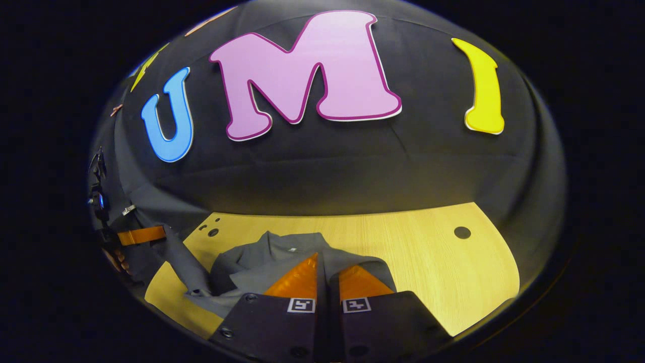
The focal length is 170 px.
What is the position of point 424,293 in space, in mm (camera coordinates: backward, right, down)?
(-207, 203, 245)

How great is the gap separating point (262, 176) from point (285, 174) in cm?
6.9

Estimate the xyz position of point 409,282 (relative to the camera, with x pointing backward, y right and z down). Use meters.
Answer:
(-0.247, 0.181, 0.230)

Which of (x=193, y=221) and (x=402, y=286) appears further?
(x=193, y=221)

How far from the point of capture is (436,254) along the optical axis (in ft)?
0.952

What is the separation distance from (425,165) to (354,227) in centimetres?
28.0

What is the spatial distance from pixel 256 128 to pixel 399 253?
0.459 m

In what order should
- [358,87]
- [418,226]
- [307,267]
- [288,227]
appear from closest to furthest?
1. [307,267]
2. [358,87]
3. [418,226]
4. [288,227]

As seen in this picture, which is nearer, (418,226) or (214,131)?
(214,131)

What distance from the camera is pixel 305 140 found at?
0.318 meters

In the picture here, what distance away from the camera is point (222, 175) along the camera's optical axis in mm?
421

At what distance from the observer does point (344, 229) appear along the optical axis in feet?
1.516

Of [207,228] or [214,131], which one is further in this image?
[207,228]

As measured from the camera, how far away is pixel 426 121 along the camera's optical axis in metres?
0.250

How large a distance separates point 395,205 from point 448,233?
19.5 centimetres

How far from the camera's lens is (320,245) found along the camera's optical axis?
1.305ft

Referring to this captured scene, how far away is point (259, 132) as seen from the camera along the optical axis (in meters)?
0.304

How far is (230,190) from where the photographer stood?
0.473 meters

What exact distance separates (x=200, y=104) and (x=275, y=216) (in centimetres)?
48.8

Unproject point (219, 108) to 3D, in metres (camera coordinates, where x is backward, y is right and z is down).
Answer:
(-0.267, -0.230, -0.195)

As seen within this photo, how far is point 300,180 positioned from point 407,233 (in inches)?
13.19

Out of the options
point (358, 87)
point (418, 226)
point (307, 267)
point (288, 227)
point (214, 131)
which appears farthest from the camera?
point (288, 227)

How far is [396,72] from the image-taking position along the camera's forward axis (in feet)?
0.639
